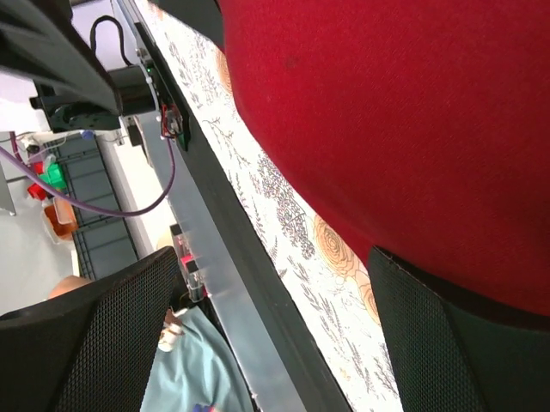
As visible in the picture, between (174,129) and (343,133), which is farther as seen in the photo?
(174,129)

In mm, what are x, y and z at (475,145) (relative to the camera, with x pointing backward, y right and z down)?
(-83, 50, -16)

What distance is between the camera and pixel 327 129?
117 mm

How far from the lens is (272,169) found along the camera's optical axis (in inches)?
9.07

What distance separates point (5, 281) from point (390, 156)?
2935mm

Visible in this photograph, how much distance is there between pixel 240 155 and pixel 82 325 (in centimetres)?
21.5

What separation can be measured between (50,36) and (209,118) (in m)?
0.180

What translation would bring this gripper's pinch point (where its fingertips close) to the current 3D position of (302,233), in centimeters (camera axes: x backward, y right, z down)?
(-7.3, 2.0, -0.4)

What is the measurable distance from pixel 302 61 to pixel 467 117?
0.185ft

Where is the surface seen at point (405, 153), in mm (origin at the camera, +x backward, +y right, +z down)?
(-98, 38, -16)

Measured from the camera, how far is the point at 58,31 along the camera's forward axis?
139 mm

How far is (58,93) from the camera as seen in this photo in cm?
37.4

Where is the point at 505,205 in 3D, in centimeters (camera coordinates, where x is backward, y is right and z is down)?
(-8.2, 5.7, -0.1)

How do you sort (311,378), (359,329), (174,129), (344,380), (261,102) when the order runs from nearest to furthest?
1. (261,102)
2. (359,329)
3. (344,380)
4. (311,378)
5. (174,129)

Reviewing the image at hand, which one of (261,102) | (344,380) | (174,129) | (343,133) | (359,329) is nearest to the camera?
(343,133)

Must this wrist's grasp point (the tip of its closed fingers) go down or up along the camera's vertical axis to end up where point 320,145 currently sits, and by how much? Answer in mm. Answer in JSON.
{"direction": "up", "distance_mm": 43}

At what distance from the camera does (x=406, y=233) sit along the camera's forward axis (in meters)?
0.111

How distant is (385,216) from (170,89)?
1.219ft

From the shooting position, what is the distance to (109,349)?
88 mm

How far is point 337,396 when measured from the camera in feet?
0.888

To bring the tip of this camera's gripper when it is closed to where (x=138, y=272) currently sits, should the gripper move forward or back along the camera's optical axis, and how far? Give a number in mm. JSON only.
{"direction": "back", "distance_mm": 40}

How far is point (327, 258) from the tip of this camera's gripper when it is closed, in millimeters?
65

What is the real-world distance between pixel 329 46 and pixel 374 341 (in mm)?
154

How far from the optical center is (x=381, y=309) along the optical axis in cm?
13.1

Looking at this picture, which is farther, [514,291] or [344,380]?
[344,380]

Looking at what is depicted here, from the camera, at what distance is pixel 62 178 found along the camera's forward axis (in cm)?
261.8

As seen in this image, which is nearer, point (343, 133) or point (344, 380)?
point (343, 133)
